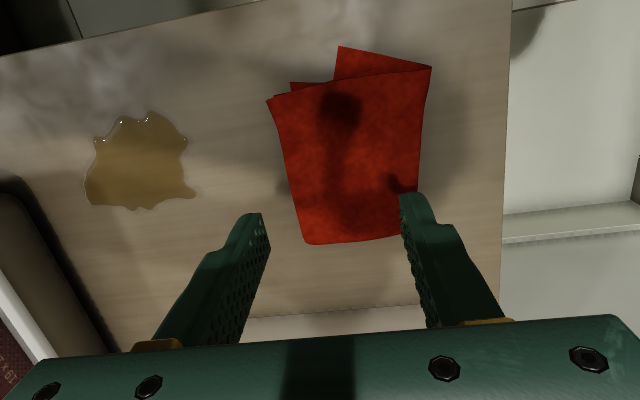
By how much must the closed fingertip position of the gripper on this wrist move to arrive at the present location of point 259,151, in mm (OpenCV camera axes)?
(-48, -44, 92)

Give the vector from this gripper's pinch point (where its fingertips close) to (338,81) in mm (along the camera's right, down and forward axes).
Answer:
(5, -78, 45)

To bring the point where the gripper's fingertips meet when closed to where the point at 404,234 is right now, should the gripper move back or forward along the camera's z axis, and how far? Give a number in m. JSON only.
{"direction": "back", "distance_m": 0.019}

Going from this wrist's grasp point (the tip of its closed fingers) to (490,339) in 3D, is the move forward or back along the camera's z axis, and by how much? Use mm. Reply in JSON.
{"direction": "back", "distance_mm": 95}

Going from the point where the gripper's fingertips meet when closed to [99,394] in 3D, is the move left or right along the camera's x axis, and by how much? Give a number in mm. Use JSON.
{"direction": "left", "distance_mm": 44}

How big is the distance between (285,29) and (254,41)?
0.02 m

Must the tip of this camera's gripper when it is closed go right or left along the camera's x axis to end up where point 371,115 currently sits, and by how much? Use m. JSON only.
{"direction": "right", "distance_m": 0.026}

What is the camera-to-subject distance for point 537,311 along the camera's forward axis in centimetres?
46.6

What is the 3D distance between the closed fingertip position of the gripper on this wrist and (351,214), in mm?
80

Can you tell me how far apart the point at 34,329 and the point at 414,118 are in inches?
11.93

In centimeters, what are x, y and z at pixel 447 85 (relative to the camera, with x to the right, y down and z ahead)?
(8.0, -7.2, 21.7)

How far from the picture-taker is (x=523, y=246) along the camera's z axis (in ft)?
1.96

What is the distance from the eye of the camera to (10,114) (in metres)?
0.25

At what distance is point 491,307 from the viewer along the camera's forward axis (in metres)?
0.08

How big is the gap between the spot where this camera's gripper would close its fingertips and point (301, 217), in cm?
8.4

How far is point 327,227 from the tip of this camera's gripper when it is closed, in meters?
0.08

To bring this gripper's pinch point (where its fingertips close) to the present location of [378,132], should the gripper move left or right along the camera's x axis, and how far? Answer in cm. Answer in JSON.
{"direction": "right", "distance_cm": 3.0}

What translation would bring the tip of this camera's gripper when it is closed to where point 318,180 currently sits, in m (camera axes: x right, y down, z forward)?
(-0.006, -0.023, 0.074)

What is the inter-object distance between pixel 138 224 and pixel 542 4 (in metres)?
0.63

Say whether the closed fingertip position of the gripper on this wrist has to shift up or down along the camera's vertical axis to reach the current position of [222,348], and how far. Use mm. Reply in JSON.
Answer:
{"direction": "down", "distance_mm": 18}
